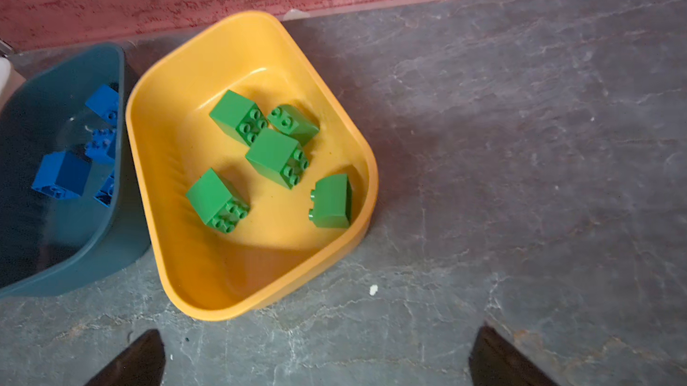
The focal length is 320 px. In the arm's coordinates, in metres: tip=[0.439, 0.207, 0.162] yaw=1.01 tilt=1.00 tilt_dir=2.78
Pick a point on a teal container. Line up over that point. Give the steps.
Teal container: at (41, 244)
Where the gripper would land: (373, 352)
Gap right in the image ≈ -0.336 m
Gap up in the image ≈ 0.096 m
Image right, in the arm's axes = (cos(yaw), sin(yaw)) = (cos(1.01), sin(1.01)) = (0.532, 0.847)
Image up, in the arm's axes = (-sin(yaw), cos(yaw)) = (-0.847, 0.532)
Move = gap right * image right + gap up * image up = -0.336 * (0.532, 0.847) + 0.096 * (-0.847, 0.532) = (-0.260, -0.234) m
Goal = tip + move = (0.439, 0.207) + (-0.260, -0.234) = (0.179, -0.027) m
Distance to move = sqrt((-0.260)^2 + (-0.234)^2) = 0.350 m
Already lined up (within 0.02 m)? 0.350 >= 0.02, so no
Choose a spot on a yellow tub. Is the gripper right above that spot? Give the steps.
Yellow tub: at (226, 274)
Where the gripper would land: (373, 352)
Gap right in the image ≈ -0.116 m
Gap up in the image ≈ 0.055 m
Image right, in the arm's axes = (cos(yaw), sin(yaw)) = (cos(1.01), sin(1.01)) = (0.532, 0.847)
Image up, in the arm's axes = (-sin(yaw), cos(yaw)) = (-0.847, 0.532)
Move = gap right * image right + gap up * image up = -0.116 * (0.532, 0.847) + 0.055 * (-0.847, 0.532) = (-0.108, -0.069) m
Goal = tip + move = (0.439, 0.207) + (-0.108, -0.069) = (0.331, 0.138) m
Distance to move = sqrt((-0.108)^2 + (-0.069)^2) = 0.128 m
Lined up (within 0.02 m)? 0.128 >= 0.02, so no
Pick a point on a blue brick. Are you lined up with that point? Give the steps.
Blue brick: at (63, 172)
Where the gripper would land: (373, 352)
Gap right in the image ≈ -0.310 m
Gap up in the image ≈ 0.161 m
Image right, in the arm's axes = (cos(yaw), sin(yaw)) = (cos(1.01), sin(1.01)) = (0.532, 0.847)
Image up, in the arm's axes = (-sin(yaw), cos(yaw)) = (-0.847, 0.532)
Move = gap right * image right + gap up * image up = -0.310 * (0.532, 0.847) + 0.161 * (-0.847, 0.532) = (-0.301, -0.177) m
Goal = tip + move = (0.439, 0.207) + (-0.301, -0.177) = (0.138, 0.030) m
Distance to move = sqrt((-0.301)^2 + (-0.177)^2) = 0.349 m
Lined up (within 0.02 m)? 0.349 >= 0.02, so no
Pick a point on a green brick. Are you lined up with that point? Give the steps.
Green brick: at (276, 155)
Where the gripper would land: (373, 352)
Gap right in the image ≈ -0.062 m
Gap up in the image ≈ 0.137 m
Image right, in the arm's axes = (cos(yaw), sin(yaw)) = (cos(1.01), sin(1.01)) = (0.532, 0.847)
Image up, in the arm's axes = (-sin(yaw), cos(yaw)) = (-0.847, 0.532)
Move = gap right * image right + gap up * image up = -0.062 * (0.532, 0.847) + 0.137 * (-0.847, 0.532) = (-0.149, 0.020) m
Goal = tip + move = (0.439, 0.207) + (-0.149, 0.020) = (0.290, 0.227) m
Distance to move = sqrt((-0.149)^2 + 0.020^2) = 0.150 m
Lined up (within 0.02 m)? 0.150 >= 0.02, so no
